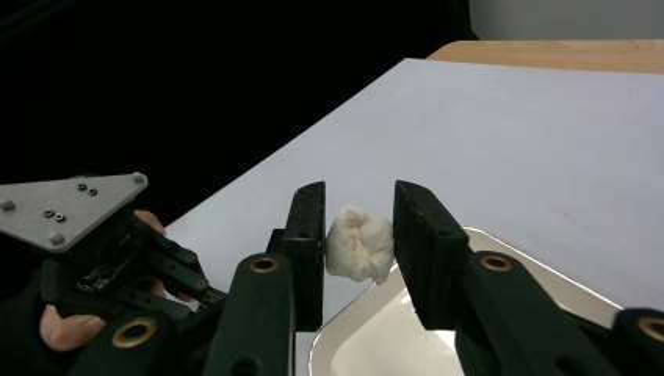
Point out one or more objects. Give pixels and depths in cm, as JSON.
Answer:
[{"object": "marshmallow", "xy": [359, 243], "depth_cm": 9.1}]

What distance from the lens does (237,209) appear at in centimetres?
45.0

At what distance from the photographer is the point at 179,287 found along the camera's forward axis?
0.813 feet

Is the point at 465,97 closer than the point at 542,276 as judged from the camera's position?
No

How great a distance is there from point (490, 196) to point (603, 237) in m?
0.08

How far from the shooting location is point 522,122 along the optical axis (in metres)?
0.33

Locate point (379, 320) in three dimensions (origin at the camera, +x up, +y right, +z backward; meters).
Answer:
(-0.093, 0.034, -0.239)

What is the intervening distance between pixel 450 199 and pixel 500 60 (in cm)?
26.5

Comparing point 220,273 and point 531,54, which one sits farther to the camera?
point 531,54

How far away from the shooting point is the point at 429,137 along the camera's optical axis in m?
0.38

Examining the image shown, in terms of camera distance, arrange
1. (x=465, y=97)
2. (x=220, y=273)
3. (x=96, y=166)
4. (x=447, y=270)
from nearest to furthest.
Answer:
(x=447, y=270)
(x=220, y=273)
(x=465, y=97)
(x=96, y=166)

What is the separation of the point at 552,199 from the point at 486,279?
0.753 feet

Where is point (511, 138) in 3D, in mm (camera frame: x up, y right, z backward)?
(46, 169, -318)

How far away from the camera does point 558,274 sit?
193 mm

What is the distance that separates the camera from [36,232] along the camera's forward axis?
18.8cm

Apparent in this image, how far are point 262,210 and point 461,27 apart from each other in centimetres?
105.1

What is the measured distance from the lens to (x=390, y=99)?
49.3 cm

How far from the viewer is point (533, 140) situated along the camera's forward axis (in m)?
0.30
